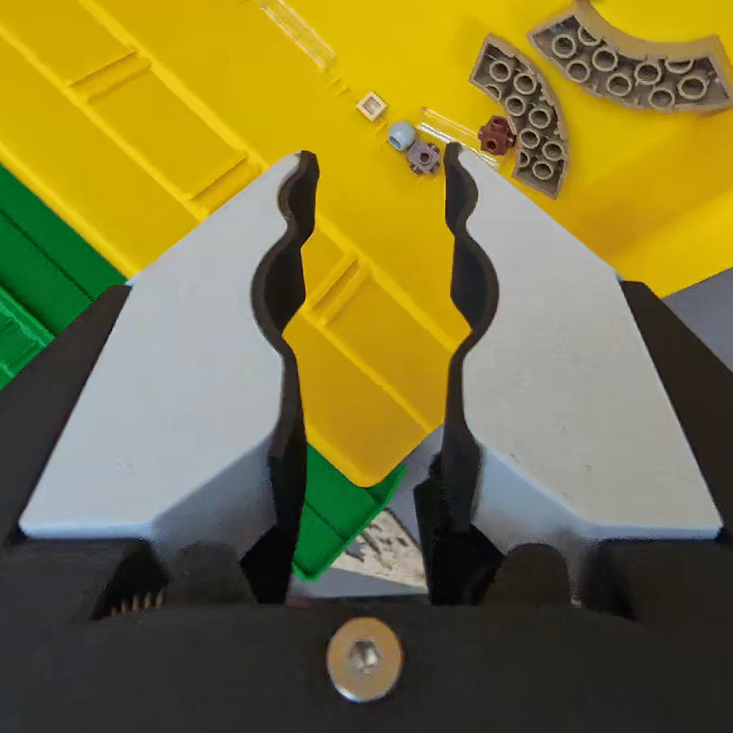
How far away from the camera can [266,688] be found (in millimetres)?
56

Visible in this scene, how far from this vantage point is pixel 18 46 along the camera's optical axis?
166 mm

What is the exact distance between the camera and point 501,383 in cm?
8.1

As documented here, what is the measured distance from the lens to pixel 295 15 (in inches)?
7.80

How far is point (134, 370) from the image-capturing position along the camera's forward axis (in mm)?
84

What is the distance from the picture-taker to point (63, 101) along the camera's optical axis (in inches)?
6.66

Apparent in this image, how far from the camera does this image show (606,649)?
57 mm

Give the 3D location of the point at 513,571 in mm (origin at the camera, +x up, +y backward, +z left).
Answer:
(-17, -65, -14)

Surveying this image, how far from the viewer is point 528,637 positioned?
0.058 metres

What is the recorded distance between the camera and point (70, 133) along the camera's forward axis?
168 millimetres
